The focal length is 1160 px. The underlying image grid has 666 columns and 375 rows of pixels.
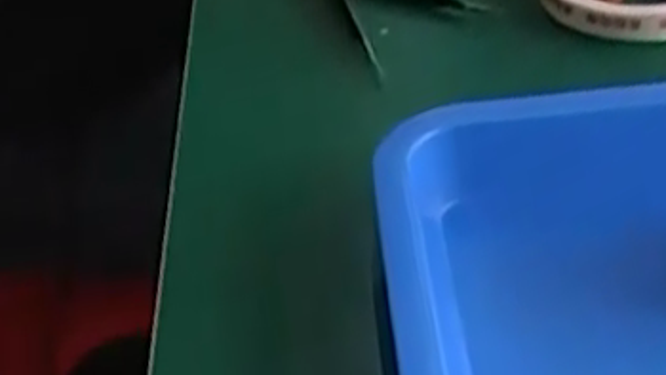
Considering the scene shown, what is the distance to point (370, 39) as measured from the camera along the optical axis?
0.53 m

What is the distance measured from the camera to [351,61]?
542mm

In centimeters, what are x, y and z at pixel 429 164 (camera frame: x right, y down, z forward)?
(3.5, -0.8, 42.1)

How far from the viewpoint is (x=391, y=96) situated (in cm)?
51.6

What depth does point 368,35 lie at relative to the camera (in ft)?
1.76

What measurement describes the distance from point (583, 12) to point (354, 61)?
0.351 ft

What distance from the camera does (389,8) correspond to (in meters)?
0.57

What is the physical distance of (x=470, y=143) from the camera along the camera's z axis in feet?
1.39

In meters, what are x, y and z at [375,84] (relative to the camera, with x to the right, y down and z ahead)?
(0.019, -0.046, 0.516)

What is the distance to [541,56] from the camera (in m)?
0.56

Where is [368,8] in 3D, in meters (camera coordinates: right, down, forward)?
(0.017, -0.087, 0.566)

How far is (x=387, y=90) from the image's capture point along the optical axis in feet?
1.69

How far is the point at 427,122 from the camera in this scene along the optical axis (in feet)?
1.40
